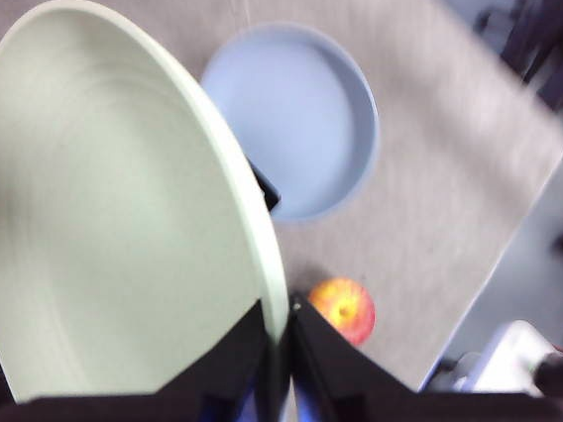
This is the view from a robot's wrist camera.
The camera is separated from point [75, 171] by 198 mm.
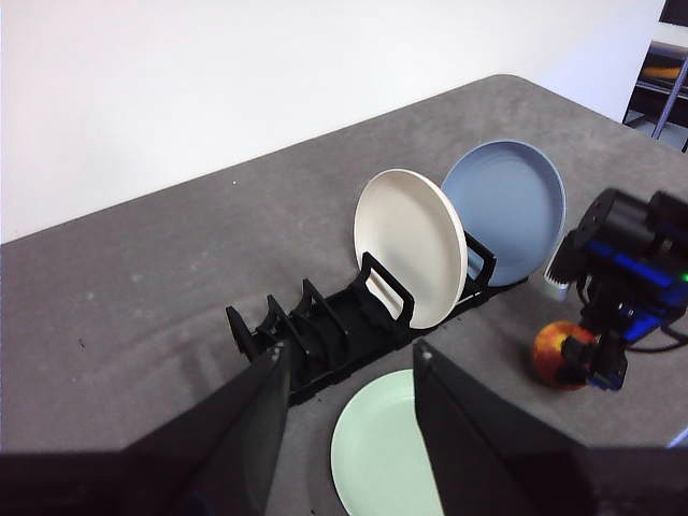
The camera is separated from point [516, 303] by 672 mm.
